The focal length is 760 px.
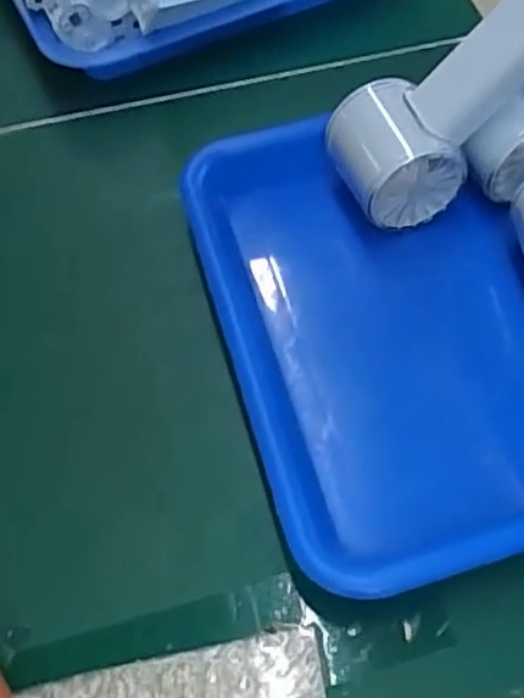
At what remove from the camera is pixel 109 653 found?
0.997 ft

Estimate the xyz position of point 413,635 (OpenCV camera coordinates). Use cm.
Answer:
(5.9, 11.0, 30.1)

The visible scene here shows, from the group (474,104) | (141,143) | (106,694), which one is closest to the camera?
(106,694)

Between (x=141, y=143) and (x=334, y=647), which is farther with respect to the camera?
(x=141, y=143)

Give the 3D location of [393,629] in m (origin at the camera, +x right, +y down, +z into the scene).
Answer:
(0.051, 0.108, 0.302)

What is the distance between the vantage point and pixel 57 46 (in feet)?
1.50

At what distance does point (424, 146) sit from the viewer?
0.36 metres

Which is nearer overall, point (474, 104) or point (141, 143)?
point (474, 104)

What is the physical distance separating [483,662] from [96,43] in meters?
0.40

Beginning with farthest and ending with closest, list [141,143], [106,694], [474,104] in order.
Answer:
1. [141,143]
2. [474,104]
3. [106,694]

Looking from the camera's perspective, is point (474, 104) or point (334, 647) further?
point (474, 104)

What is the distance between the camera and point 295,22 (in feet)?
1.59

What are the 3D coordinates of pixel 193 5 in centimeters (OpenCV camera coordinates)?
(-4.1, -20.8, 45.0)

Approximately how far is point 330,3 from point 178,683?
41.2cm

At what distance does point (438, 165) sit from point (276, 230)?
10.3 centimetres

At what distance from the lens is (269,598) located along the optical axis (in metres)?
0.31

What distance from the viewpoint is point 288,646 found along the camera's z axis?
29.9 centimetres

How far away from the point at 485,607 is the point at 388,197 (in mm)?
192

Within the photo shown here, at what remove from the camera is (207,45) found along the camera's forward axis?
0.47 metres

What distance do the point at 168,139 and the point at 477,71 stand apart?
19.7 cm

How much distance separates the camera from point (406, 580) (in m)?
0.28

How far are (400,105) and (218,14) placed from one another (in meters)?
0.15

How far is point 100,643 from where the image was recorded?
1.004 feet
